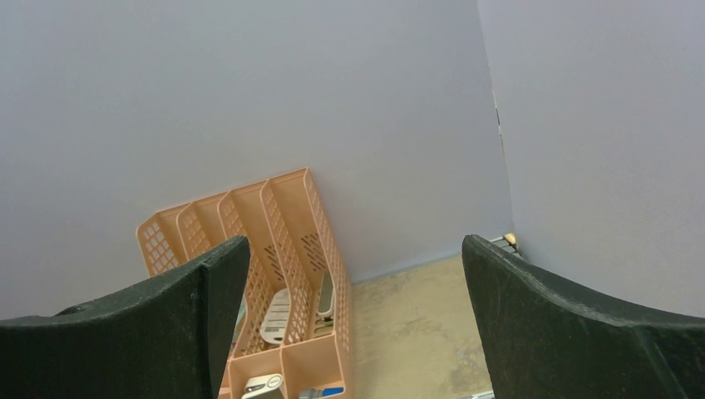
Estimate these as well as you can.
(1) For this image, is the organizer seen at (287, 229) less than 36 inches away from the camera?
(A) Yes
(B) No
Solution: A
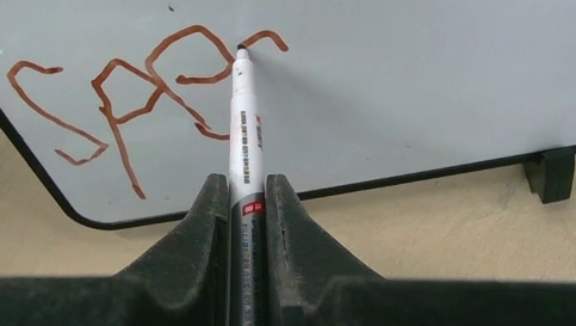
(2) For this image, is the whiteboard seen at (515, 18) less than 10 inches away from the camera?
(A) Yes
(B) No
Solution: A
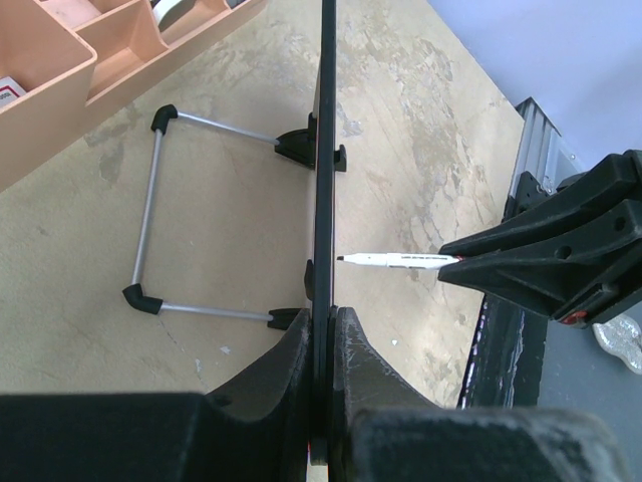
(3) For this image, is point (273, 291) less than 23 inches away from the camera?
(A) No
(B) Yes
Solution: B
